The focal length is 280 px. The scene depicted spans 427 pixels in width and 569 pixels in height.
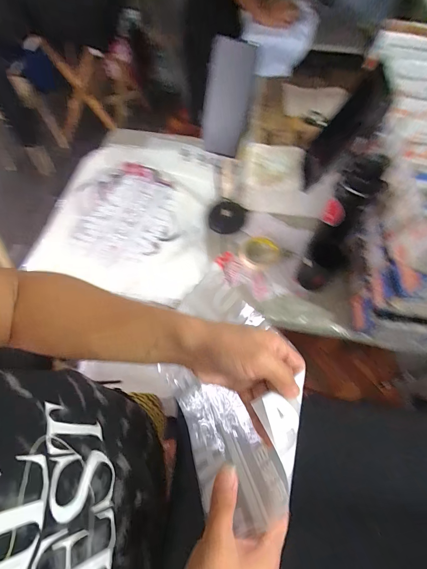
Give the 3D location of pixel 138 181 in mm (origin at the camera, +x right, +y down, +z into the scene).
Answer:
(-222, -304, 832)

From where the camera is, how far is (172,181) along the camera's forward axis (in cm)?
83.8

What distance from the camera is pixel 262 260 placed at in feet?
2.307

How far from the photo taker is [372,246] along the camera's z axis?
0.586 m

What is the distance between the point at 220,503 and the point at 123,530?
10.3 centimetres

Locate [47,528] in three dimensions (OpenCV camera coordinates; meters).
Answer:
(-0.108, 0.158, 0.183)

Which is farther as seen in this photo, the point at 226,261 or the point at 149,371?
the point at 149,371

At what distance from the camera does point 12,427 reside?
0.180 m

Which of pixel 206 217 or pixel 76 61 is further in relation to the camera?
pixel 76 61

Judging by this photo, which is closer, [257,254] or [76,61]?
[257,254]

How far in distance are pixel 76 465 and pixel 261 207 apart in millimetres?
729

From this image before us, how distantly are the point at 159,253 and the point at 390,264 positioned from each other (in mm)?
496

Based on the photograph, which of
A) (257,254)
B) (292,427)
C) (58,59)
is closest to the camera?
(292,427)

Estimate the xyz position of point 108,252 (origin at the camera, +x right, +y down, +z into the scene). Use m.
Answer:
(-0.261, -0.078, 0.699)

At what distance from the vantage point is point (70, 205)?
0.794 meters

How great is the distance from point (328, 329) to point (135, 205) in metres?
0.593

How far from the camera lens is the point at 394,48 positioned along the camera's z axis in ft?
1.789

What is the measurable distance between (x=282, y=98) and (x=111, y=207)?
936mm

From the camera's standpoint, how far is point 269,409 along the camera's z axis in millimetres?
259

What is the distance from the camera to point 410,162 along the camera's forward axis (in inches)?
16.37

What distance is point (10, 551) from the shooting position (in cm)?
15.8

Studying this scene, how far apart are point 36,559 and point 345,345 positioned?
5.175ft

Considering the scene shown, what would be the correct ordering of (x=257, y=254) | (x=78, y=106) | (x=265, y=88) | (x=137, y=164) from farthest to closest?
(x=78, y=106) → (x=265, y=88) → (x=137, y=164) → (x=257, y=254)
